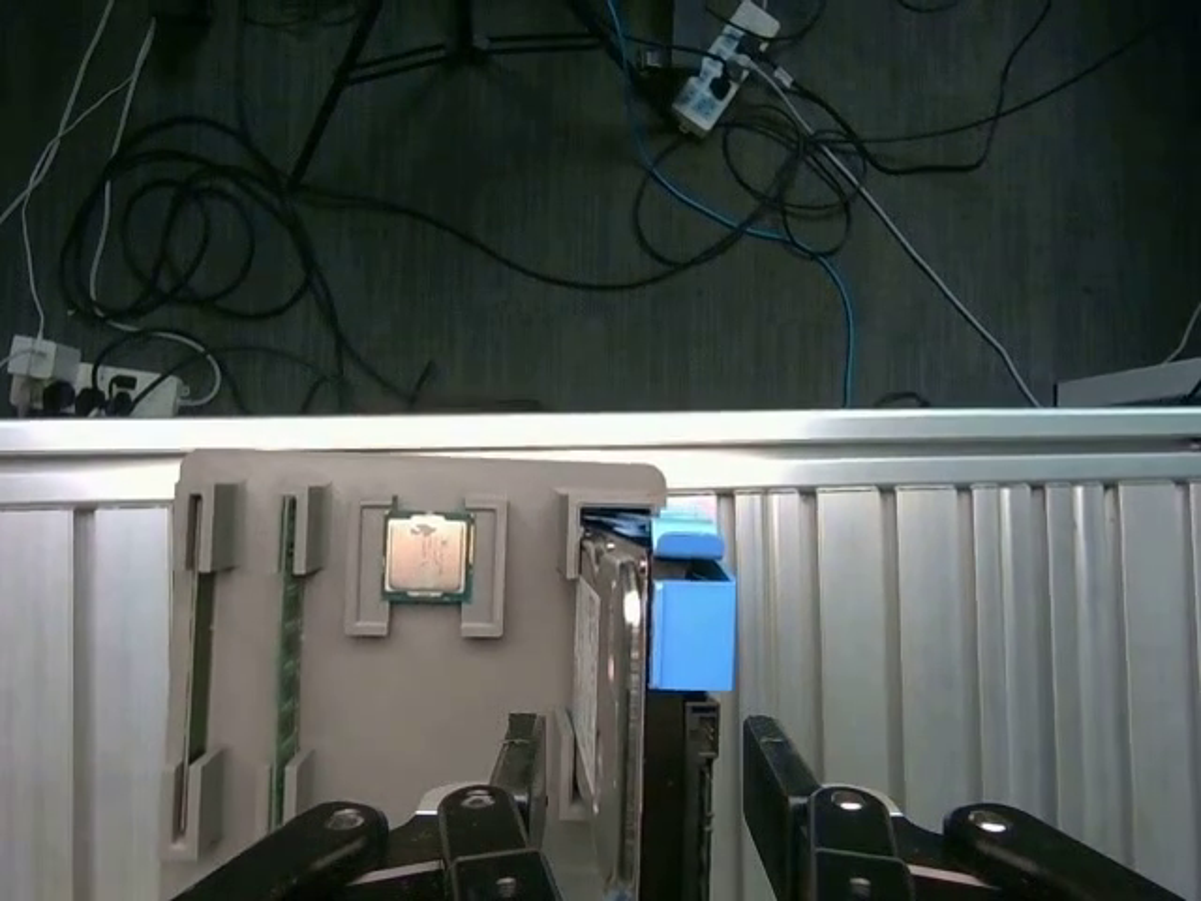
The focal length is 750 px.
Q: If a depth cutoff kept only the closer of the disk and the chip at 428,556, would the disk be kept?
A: yes
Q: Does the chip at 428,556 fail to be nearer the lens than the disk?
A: yes
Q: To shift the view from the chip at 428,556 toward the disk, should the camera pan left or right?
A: right
